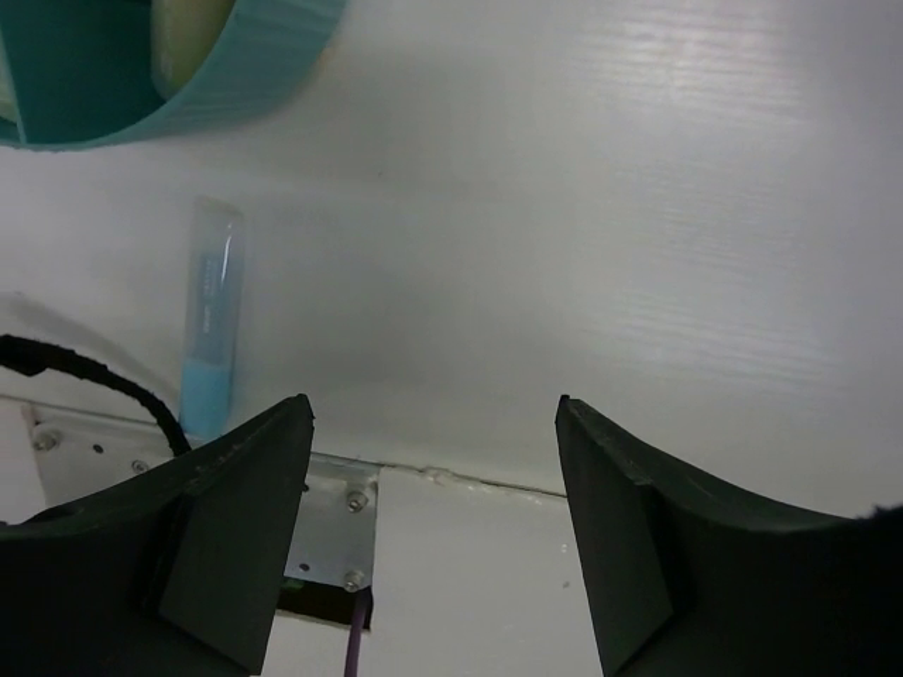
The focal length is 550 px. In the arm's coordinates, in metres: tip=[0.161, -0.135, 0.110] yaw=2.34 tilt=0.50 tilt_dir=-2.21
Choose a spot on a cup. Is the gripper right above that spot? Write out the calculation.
Cup: pixel (270, 58)
Where the gripper would land: (462, 290)
Offset right in the picture ≈ -0.053 m
Offset up in the picture ≈ 0.090 m
Picture right, in the arm's axes = (cos(yaw), sin(yaw)) = (cos(2.34), sin(2.34)) = (-0.696, 0.718)
Picture up, in the arm's axes = (-sin(yaw), cos(yaw)) = (-0.718, -0.696)
Move = offset right · picture right + offset up · picture up = -0.053 · (-0.696, 0.718) + 0.090 · (-0.718, -0.696) = (-0.028, -0.101) m
Target = tip + move = (0.161, -0.135) + (-0.028, -0.101) = (0.133, -0.236) m
Distance to move = √((-0.028)² + (-0.101)²) = 0.105 m
Lined up (within 0.02 m)? 0.105 ≥ 0.02, so no
